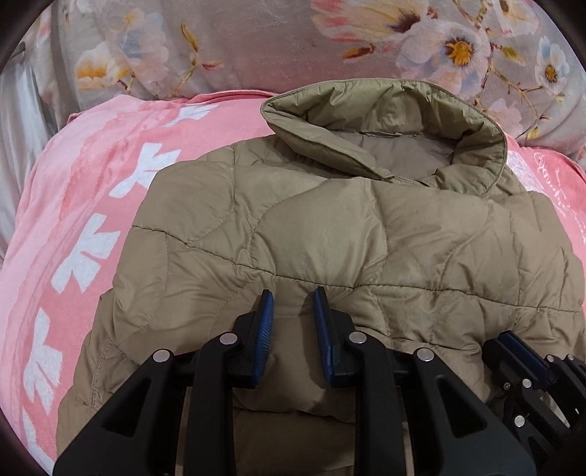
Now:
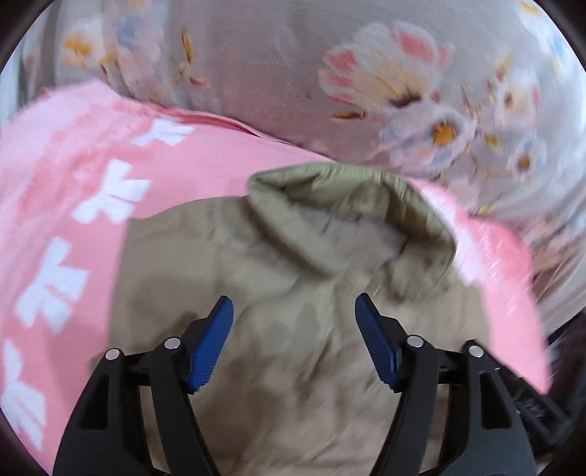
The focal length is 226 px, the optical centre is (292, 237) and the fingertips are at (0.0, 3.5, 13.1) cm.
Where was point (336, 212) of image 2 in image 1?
[368, 131]
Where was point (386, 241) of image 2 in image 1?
[432, 153]
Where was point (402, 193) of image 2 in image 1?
[428, 94]
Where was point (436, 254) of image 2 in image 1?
[487, 150]
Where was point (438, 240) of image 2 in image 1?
[482, 129]
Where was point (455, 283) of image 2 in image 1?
[519, 190]
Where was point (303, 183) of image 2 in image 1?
[321, 102]
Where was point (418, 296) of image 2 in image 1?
[480, 192]
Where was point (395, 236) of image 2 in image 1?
[439, 148]
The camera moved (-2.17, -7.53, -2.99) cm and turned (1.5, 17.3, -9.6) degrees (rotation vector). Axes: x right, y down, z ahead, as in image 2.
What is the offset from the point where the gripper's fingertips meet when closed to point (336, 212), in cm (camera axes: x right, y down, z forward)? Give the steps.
In image 1: (368, 131)
Lens distortion: too large to triangulate
Estimated depth ≈ 28.3 cm
Right of the camera ≈ 5.6 cm
Down from the camera ≈ -3.3 cm
Offset = (right, down, depth) − fingertips = (5.6, -3.3, 28.3) − (0.0, 3.5, 13.1) = (5.6, -6.8, 15.2) cm
Between the fingers? no
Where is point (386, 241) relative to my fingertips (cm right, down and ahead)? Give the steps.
In image 1: (432, 153)
Lens distortion: too large to triangulate
Estimated depth ≈ 28.4 cm
Right of the camera ≈ 12.6 cm
Down from the camera ≈ 0.6 cm
Offset = (right, down, depth) − fingertips = (12.6, 0.6, 28.4) − (0.0, 3.5, 13.1) = (12.6, -2.9, 15.3) cm
Between the fingers? no
